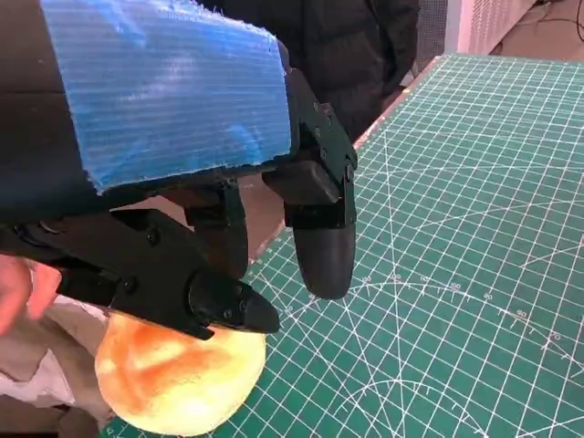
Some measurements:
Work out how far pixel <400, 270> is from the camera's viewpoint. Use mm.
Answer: I'd say 202 millimeters.
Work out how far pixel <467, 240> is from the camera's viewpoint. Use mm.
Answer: I'd say 206 millimeters.
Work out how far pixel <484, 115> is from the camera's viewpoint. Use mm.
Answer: I'd say 281 millimeters.
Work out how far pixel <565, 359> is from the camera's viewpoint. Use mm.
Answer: I'd say 155 millimeters.
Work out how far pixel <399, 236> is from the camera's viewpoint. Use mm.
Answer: I'd say 218 millimeters.
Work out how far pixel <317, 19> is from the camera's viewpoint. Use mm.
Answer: I'd say 851 millimeters.
